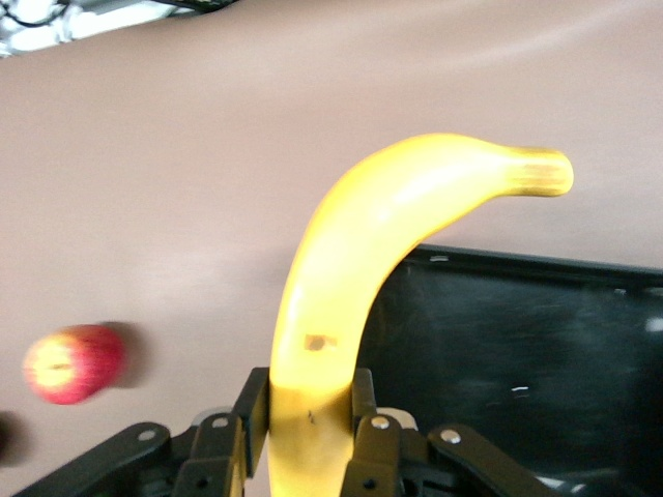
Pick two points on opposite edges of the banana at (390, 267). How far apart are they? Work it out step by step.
True size ≈ 13.0 cm
Opposite edges: (270, 428), (485, 142)
Size in pixels = √((485 - 270)² + (428 - 142)²) = 358 px
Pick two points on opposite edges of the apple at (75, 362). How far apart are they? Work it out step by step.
True size ≈ 6.7 cm
Opposite edges: (59, 330), (91, 395)
Size in pixels = √((91 - 59)² + (395 - 330)²) = 72 px
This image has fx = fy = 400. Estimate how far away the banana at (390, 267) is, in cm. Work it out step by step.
Distance from the camera = focal length · true size / size in pixels = 400 · 13.0 / 358 = 14.5 cm
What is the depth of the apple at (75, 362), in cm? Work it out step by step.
Distance from the camera = focal length · true size / size in pixels = 400 · 6.7 / 72 = 37.2 cm
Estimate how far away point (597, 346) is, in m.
0.355
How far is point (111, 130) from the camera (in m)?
0.426
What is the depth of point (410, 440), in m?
0.116
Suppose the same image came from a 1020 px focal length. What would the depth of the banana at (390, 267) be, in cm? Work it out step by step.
Distance from the camera = focal length · true size / size in pixels = 1020 · 13.0 / 358 = 37.0 cm
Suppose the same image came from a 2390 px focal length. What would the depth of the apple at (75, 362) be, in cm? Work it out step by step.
Distance from the camera = focal length · true size / size in pixels = 2390 · 6.7 / 72 = 222.4 cm
